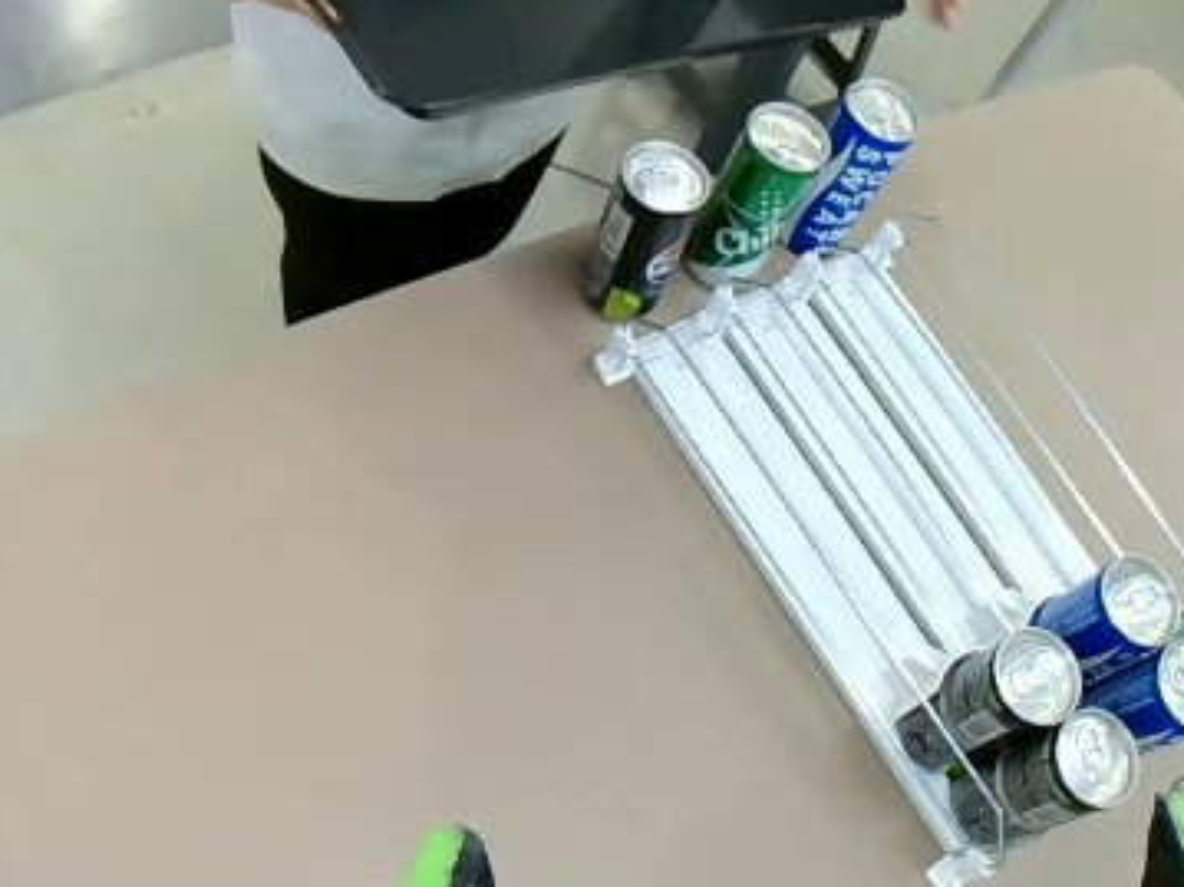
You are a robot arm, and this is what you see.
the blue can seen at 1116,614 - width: 6.3 centimetres
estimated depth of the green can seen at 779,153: 66.8 centimetres
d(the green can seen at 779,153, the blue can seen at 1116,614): 32.0 centimetres
